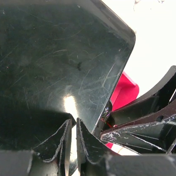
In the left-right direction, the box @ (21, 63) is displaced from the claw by 4.2 centimeters to the left.
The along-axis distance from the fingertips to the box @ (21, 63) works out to 3.2 centimeters.
